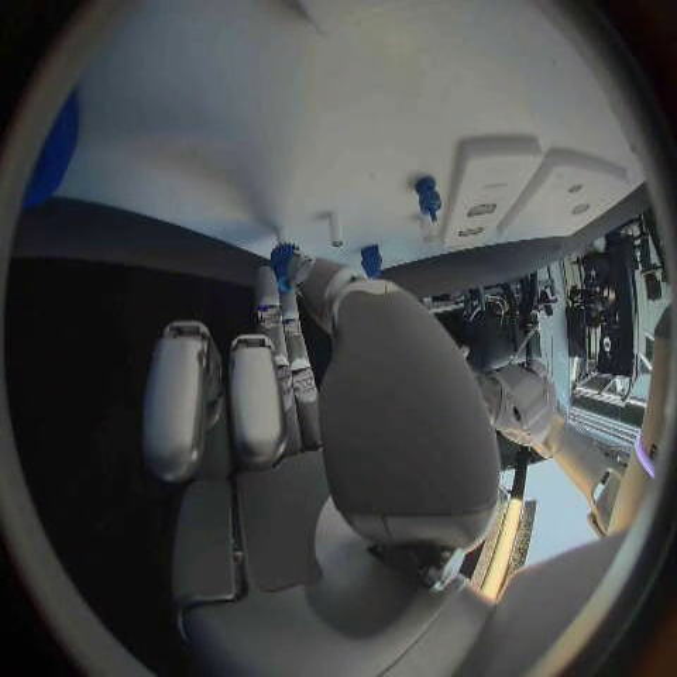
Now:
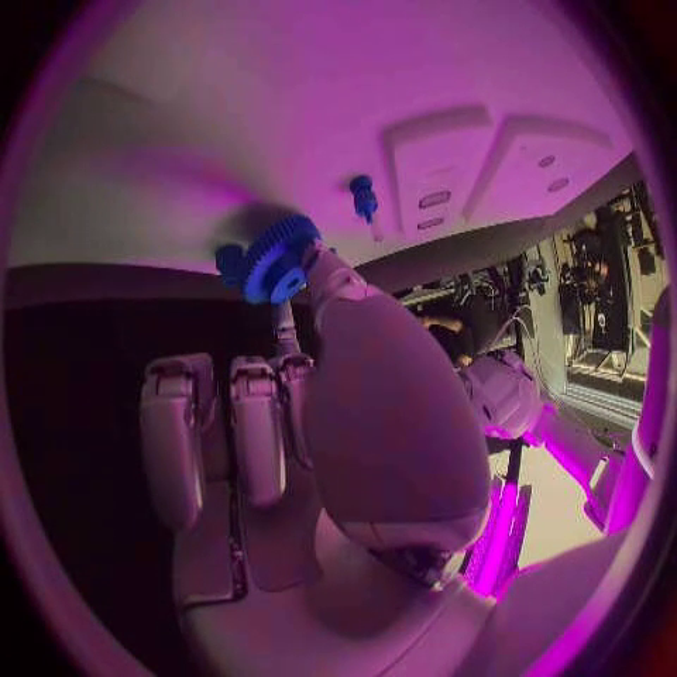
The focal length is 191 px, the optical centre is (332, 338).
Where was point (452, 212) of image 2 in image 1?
[492, 223]
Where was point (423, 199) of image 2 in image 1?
[473, 208]
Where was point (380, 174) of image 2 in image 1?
[444, 179]
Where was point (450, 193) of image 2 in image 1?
[495, 206]
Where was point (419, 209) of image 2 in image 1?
[467, 217]
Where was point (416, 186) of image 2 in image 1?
[470, 196]
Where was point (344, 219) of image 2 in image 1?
[400, 216]
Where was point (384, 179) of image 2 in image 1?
[447, 185]
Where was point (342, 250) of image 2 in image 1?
[386, 247]
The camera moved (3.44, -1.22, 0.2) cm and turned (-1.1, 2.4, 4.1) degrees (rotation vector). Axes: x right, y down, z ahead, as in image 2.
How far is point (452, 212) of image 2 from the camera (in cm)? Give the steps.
In image 1: (492, 223)
Lens distortion: too large to triangulate
Estimated depth ≈ 13.3 cm
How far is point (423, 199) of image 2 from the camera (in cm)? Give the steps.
In image 1: (473, 208)
Lens distortion: too large to triangulate
Estimated depth ≈ 11.2 cm
